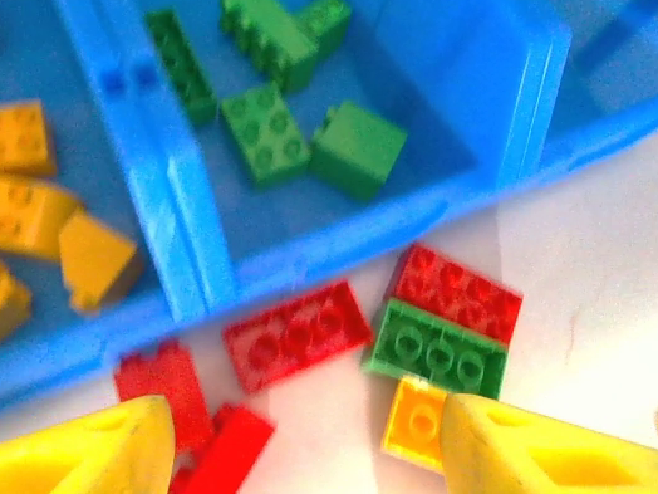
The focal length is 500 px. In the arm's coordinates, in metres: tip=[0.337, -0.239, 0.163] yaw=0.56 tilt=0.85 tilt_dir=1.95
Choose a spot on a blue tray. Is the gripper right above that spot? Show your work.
Blue tray: pixel (182, 219)
Going straight down, the gripper lands at: (252, 430)
Offset right in the image ≈ -0.029 m
Offset up in the image ≈ 0.061 m
Image right, in the arm's axes = (cos(yaw), sin(yaw)) = (cos(0.56), sin(0.56)) = (0.847, 0.531)
Image up, in the arm's axes = (-sin(yaw), cos(yaw)) = (-0.531, 0.847)
Move = offset right × image right + offset up × image up = -0.029 × (0.847, 0.531) + 0.061 × (-0.531, 0.847) = (-0.057, 0.036) m
New position = tip + move = (0.337, -0.239) + (-0.057, 0.036) = (0.280, -0.203) m
Distance to move = √((-0.057)² + 0.036²) = 0.067 m
Lined up (within 0.02 m)? 0.067 ≥ 0.02, so no
